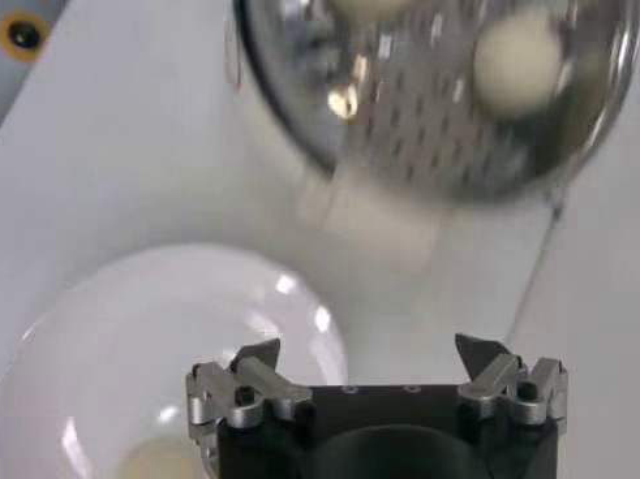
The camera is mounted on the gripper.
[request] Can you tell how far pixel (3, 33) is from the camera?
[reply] About 0.80 m.
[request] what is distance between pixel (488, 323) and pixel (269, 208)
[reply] About 0.32 m.
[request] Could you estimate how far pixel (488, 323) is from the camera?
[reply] About 0.54 m.
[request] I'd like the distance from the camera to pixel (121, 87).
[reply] About 0.41 m.
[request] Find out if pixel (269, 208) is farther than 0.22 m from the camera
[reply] Yep.
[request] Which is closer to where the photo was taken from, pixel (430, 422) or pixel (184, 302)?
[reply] Pixel (430, 422).
